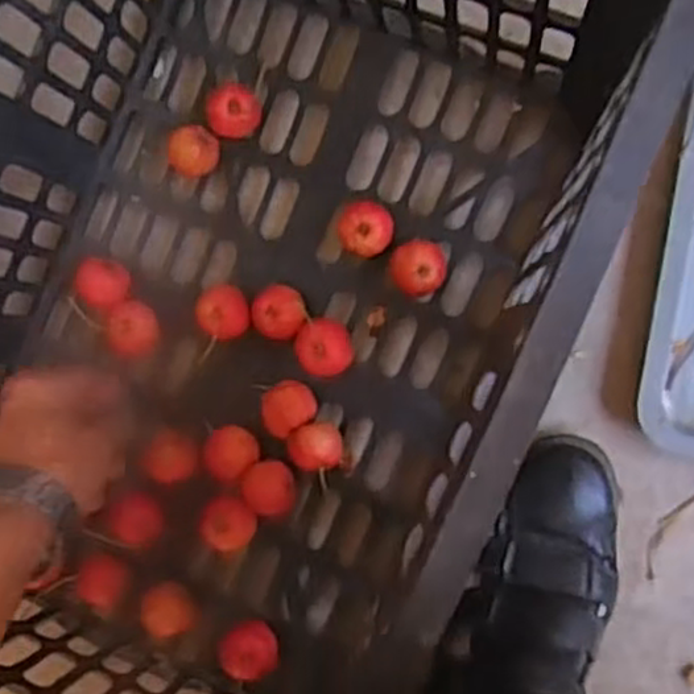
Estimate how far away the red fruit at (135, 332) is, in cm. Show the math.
Endpoints: (131, 299), (131, 359)
Physical size ≈ 3.9 cm
Size in the image = 359 - 299 = 60 px
Focal length ≈ 950 px
Distance from the camera = focal length × physical size / size in the image = 950 × 3.9 / 60 = 61.8 cm
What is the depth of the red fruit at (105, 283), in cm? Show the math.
Endpoints: (72, 283), (131, 283)
Physical size ≈ 3.8 cm
Size in the image = 131 - 72 = 59 px
Distance from the camera = focal length × physical size / size in the image = 950 × 3.8 / 59 = 61.2 cm
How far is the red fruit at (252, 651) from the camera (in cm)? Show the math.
Endpoints: (248, 620), (248, 682)
Physical size ≈ 3.9 cm
Size in the image = 682 - 620 = 62 px
Distance from the camera = focal length × physical size / size in the image = 950 × 3.9 / 62 = 59.8 cm
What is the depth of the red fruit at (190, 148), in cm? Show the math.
Endpoints: (193, 124), (193, 178)
Physical size ≈ 3.4 cm
Size in the image = 178 - 124 = 54 px
Distance from the camera = focal length × physical size / size in the image = 950 × 3.4 / 54 = 59.8 cm
